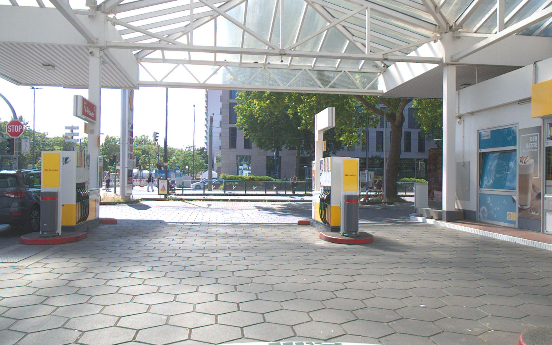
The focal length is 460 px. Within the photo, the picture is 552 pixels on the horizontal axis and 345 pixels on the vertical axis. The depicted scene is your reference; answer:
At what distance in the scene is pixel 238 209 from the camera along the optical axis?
73.5ft

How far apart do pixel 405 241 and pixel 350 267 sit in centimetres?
371

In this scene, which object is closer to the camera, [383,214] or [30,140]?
[383,214]

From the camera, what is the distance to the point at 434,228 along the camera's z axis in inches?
540

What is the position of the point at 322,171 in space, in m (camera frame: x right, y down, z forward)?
(1.16, 0.04, 12.90)

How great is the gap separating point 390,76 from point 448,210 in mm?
6820

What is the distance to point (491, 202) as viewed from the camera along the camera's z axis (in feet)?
46.5

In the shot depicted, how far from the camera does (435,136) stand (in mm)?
69395

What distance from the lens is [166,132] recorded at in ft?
97.9

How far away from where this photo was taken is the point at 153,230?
12230mm

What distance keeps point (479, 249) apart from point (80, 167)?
9.23 m

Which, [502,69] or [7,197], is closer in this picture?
[7,197]

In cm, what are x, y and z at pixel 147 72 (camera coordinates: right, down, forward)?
(-540, -377, 1881)

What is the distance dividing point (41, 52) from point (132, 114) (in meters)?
12.1

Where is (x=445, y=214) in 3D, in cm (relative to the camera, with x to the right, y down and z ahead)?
(534, 139, 1505)

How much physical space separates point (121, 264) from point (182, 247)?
200 centimetres

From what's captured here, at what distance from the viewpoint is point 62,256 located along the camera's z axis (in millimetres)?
8249

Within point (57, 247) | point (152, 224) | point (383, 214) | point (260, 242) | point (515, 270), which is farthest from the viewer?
point (383, 214)

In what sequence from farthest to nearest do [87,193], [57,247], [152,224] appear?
1. [152,224]
2. [87,193]
3. [57,247]

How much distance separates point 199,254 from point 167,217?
26.7ft

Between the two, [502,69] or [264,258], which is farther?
[502,69]

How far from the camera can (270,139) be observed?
222 ft

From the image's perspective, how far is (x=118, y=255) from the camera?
27.3 feet
